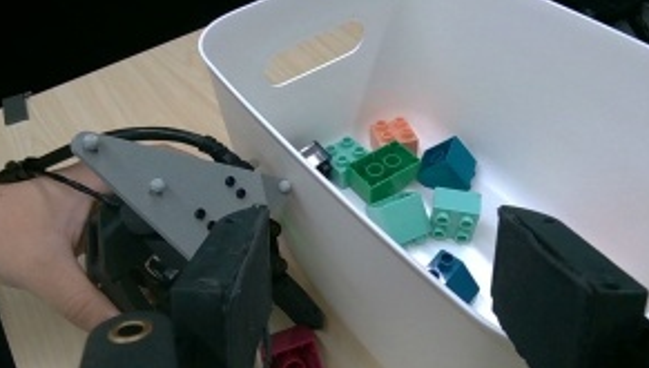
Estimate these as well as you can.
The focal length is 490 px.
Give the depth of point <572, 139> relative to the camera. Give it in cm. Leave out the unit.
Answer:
30.2
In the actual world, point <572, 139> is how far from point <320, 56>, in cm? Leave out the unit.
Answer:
29.0
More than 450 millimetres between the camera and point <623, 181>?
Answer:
No
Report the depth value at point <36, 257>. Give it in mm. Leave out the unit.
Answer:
234
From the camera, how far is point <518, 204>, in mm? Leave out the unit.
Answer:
355
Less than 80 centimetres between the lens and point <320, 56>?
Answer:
Yes
